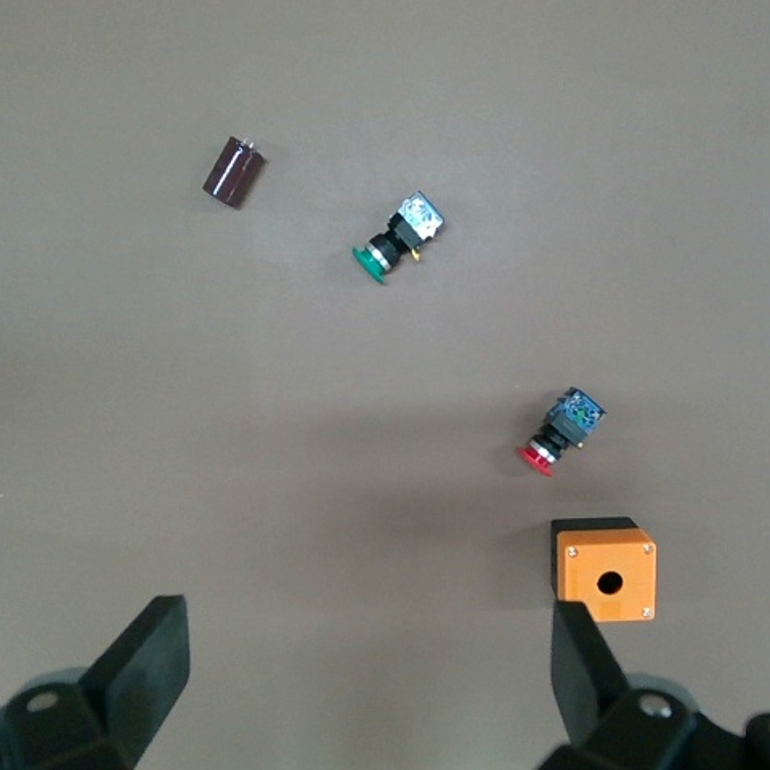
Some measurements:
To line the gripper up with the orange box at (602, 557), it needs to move 0.171 m right.
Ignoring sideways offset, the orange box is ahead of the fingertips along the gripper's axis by 0.346 m.
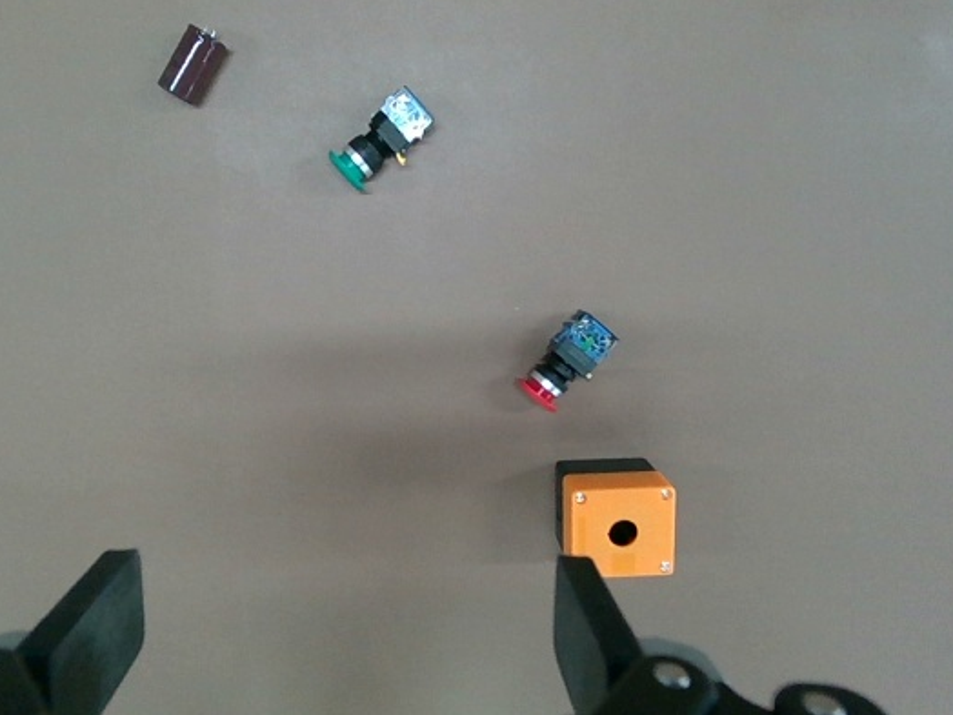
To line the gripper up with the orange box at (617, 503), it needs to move 0.175 m right.
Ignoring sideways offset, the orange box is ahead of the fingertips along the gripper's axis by 0.344 m.
